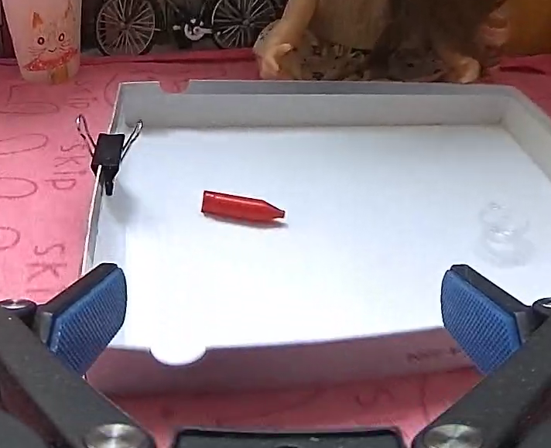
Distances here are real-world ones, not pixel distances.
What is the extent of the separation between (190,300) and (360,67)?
27.1 cm

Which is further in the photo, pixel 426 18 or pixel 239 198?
pixel 426 18

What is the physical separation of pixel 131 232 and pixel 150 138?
102 millimetres

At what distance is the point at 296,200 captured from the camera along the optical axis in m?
0.343

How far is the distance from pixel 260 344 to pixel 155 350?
3.9 cm

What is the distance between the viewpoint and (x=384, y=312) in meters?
0.276

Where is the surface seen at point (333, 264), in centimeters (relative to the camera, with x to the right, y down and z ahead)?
(3.0, 2.1, 30.1)

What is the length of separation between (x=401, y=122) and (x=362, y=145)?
0.047 metres

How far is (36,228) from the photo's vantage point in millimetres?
305

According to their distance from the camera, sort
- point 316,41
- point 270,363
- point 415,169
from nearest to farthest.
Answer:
point 270,363 → point 415,169 → point 316,41

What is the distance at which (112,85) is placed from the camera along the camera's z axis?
1.489ft

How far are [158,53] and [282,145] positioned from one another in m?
0.190

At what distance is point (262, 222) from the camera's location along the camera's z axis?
1.059 feet

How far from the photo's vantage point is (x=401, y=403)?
0.234 meters

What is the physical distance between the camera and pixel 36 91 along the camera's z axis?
43.6 centimetres

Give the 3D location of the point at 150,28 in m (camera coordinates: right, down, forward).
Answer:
(-0.114, -0.174, 0.490)

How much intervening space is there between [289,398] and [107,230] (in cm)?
12.8

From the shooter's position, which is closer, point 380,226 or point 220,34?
point 380,226

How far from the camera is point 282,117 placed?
40.7 cm

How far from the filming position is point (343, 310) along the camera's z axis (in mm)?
275

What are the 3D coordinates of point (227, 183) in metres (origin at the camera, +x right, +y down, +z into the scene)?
(-0.029, -0.024, 0.351)

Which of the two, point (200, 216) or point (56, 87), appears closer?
point (200, 216)

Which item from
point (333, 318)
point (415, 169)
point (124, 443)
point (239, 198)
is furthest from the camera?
point (415, 169)
